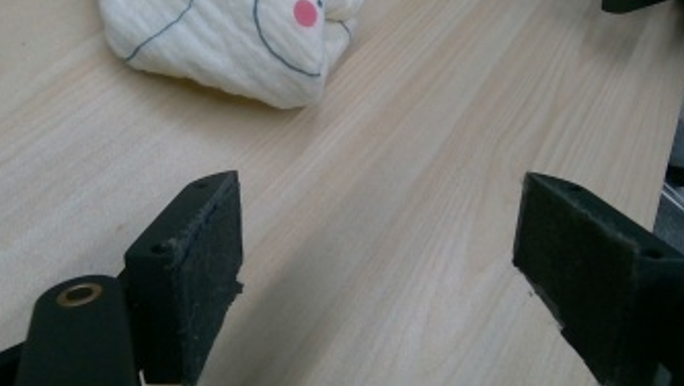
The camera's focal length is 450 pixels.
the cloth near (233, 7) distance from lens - 13.7 cm
